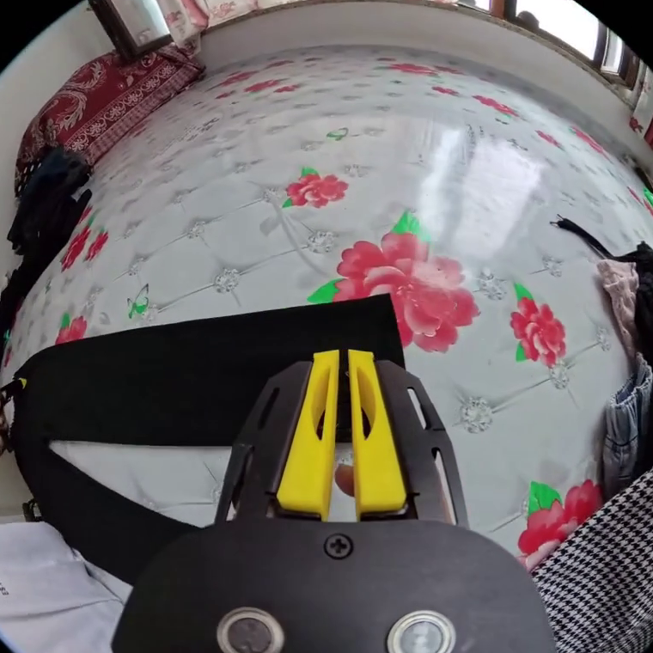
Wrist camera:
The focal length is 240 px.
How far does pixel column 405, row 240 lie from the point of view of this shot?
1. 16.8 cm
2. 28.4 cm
2
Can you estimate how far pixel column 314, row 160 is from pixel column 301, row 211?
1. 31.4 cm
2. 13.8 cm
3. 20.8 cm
2
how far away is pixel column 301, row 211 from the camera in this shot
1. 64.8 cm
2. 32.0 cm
2
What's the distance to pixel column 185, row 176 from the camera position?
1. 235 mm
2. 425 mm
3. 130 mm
2
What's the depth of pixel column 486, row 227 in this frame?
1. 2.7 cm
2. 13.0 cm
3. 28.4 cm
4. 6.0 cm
3
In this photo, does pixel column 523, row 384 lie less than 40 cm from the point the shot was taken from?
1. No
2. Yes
2
